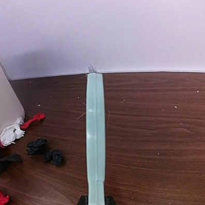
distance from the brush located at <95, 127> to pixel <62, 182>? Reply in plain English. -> That's roughly 0.281 m.
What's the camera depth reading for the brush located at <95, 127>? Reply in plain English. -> Roughly 0.090 m.
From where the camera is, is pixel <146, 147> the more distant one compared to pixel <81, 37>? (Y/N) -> N
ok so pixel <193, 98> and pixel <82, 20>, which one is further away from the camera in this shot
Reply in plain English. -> I'd go with pixel <82, 20>.
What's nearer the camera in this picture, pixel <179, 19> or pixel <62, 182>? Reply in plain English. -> Pixel <62, 182>.
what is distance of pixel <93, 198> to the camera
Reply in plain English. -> Roughly 0.078 m.
